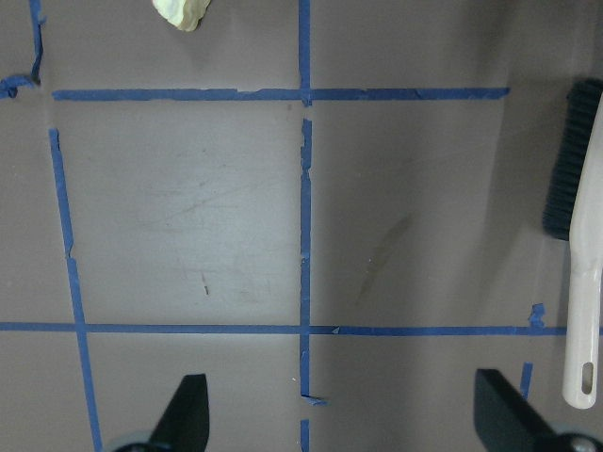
Am I, at my fingertips, closer than 18 centimetres to the brush handle at 580,343? no
